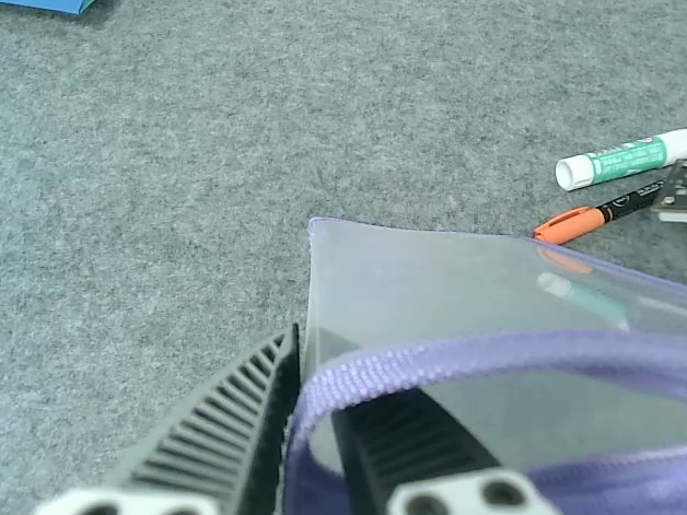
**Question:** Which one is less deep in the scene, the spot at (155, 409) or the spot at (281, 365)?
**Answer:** the spot at (281, 365)

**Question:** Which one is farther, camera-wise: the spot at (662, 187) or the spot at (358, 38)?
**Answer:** the spot at (358, 38)

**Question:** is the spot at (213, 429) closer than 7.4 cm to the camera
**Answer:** no

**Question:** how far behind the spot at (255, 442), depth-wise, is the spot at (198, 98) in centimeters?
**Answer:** 26.6 cm

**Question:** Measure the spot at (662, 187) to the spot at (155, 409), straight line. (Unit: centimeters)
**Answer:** 31.3 cm

